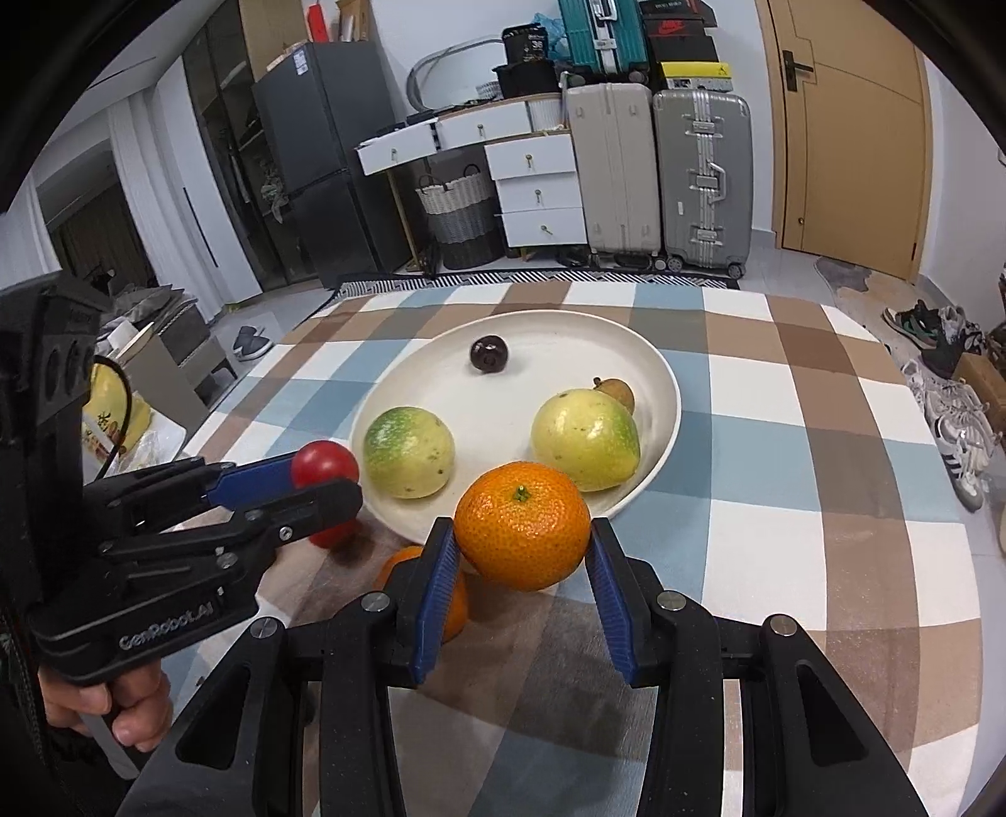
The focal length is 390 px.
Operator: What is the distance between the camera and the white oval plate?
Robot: ~27.6 cm
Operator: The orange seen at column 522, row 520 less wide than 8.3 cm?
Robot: Yes
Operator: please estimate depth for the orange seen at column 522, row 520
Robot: ~10.0 cm
